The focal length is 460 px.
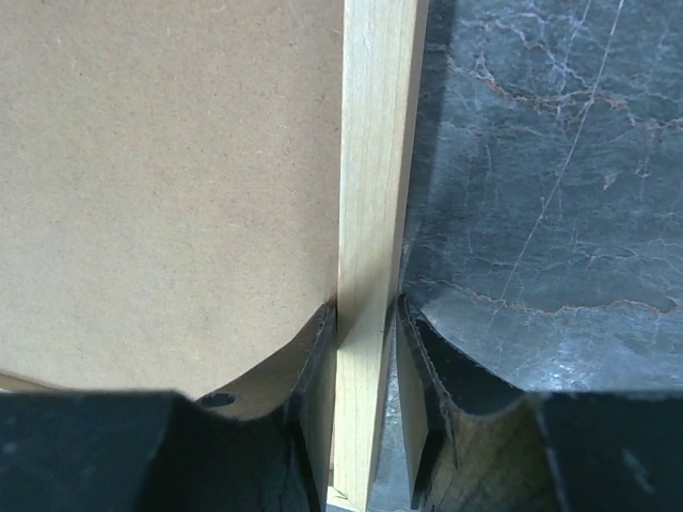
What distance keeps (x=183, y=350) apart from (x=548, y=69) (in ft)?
0.536

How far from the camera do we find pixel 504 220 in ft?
0.409

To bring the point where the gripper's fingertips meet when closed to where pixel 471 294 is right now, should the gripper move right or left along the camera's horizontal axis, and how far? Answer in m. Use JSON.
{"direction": "right", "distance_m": 0.032}

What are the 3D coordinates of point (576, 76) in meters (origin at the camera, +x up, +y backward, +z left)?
(0.041, -0.100, -0.053)

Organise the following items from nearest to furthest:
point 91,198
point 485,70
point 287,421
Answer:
point 287,421, point 485,70, point 91,198

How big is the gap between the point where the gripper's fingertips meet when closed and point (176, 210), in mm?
69

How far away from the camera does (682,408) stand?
31 mm

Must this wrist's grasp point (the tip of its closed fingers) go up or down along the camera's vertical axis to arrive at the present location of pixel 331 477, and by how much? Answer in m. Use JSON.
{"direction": "down", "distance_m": 0.078}

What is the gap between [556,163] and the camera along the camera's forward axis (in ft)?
0.367

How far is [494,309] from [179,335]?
12.1 centimetres

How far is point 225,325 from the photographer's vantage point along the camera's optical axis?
0.174 m

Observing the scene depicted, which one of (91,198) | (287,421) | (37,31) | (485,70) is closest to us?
(287,421)

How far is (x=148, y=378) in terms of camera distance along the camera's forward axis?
20.9cm

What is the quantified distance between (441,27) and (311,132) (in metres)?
0.041

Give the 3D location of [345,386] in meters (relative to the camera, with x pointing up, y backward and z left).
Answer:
(-0.046, -0.163, -0.002)

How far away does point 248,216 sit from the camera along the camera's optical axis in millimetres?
143

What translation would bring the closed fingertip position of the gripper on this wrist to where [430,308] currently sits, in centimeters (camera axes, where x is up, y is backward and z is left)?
(0.0, -0.1, -2.1)

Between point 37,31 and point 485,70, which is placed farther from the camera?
point 37,31

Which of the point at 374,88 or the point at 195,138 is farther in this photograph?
the point at 195,138

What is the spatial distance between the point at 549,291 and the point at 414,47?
0.257 ft

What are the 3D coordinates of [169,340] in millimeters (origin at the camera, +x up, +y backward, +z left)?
(-34, -190, 69)

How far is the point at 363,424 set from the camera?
0.561 feet

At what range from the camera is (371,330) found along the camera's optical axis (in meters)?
0.146

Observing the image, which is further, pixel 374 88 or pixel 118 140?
pixel 118 140

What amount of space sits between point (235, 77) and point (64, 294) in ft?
0.424

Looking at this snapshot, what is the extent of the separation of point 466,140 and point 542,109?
0.019 meters

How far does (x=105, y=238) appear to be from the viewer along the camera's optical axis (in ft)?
0.555
